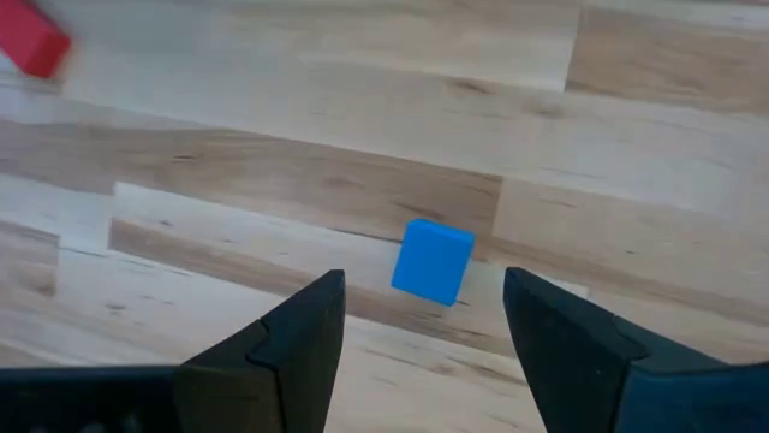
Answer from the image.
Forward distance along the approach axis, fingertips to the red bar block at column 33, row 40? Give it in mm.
Roughly 162 mm ahead of the tips.

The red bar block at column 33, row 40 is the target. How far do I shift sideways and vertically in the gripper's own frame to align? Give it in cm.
To center the red bar block at column 33, row 40 on the tool axis, the gripper moves 22.9 cm left and 7.4 cm up.

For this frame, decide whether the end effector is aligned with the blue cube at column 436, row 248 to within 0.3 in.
Nope

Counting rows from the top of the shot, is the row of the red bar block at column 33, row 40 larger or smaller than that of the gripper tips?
The row number is smaller for the red bar block at column 33, row 40.

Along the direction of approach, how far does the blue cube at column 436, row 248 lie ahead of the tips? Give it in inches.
Roughly 2.4 in ahead of the tips.

